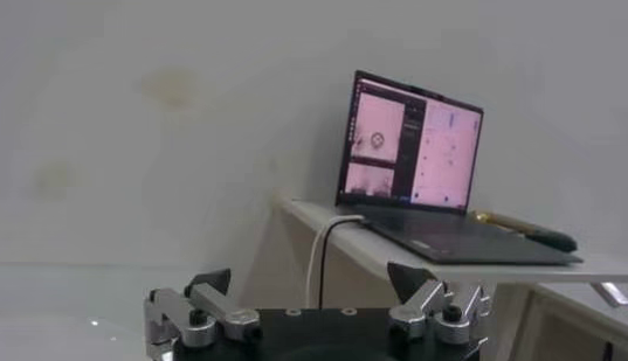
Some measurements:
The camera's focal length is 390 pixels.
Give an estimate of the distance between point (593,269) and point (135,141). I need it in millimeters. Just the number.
835
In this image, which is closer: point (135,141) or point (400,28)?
point (135,141)
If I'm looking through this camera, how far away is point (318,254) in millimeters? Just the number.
587
